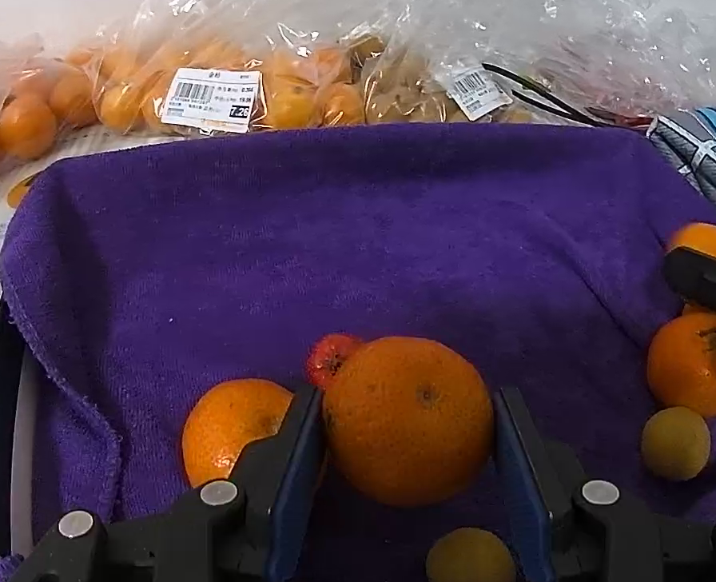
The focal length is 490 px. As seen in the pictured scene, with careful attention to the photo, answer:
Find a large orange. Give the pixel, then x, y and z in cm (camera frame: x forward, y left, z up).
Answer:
[407, 420], at (10.0, -1.0, -2.7)

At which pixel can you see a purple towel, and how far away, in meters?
(335, 231), 0.219 meters

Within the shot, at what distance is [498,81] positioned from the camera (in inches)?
11.24

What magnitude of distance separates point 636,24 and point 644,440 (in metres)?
0.365

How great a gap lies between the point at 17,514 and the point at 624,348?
0.757 feet

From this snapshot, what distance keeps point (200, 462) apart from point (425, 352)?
0.065 m

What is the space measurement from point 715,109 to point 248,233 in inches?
13.39

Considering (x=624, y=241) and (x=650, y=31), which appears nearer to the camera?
(x=624, y=241)

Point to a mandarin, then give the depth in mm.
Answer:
(694,363), 145 mm

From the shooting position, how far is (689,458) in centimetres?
13.0

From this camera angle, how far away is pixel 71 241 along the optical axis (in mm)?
177

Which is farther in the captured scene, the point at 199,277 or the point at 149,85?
the point at 149,85

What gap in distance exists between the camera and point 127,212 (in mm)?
195

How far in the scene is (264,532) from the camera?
0.240 feet

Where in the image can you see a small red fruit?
(331, 356)

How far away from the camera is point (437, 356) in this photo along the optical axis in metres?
0.110

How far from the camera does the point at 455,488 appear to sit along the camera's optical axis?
10.2cm

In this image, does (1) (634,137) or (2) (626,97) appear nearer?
(1) (634,137)

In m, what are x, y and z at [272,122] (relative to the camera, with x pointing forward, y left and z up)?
(0.255, 0.048, 0.091)

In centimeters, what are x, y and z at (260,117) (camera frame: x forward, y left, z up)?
(25.5, 5.5, 9.4)

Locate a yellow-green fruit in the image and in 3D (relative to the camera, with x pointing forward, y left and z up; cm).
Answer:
[469, 569], at (10.8, -2.6, -7.1)

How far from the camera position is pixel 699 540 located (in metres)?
0.062
